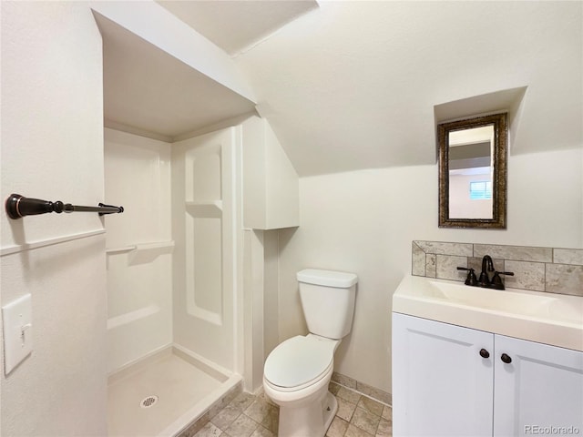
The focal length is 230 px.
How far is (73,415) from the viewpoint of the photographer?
662 mm

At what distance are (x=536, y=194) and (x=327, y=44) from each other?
124cm

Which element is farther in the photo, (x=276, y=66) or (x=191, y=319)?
(x=191, y=319)

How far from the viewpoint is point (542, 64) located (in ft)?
3.09

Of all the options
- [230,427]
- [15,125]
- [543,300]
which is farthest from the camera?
[230,427]

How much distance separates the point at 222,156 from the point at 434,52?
1.33 m

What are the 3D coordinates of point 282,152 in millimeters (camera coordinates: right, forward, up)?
(-62, 1670, 470)

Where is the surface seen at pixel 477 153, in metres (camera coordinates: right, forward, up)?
(1.02, 1.28, 0.36)

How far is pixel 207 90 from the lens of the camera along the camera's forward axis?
127 centimetres

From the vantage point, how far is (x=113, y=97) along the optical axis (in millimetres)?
1327

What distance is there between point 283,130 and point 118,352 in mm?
1993

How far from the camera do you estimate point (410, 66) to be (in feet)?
3.52

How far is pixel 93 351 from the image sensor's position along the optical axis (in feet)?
2.55

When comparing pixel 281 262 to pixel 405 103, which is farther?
pixel 281 262

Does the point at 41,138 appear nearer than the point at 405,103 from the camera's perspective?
Yes

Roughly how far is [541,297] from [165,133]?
2573 millimetres

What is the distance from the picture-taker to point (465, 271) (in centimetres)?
130

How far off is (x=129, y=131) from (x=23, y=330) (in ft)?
5.55

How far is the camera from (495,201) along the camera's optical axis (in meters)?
1.23

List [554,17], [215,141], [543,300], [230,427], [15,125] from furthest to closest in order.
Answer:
[215,141]
[230,427]
[543,300]
[554,17]
[15,125]

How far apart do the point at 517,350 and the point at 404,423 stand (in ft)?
1.96

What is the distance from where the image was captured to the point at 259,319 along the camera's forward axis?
165cm

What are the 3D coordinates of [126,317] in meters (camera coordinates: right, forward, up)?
(-1.26, 1.79, -0.75)
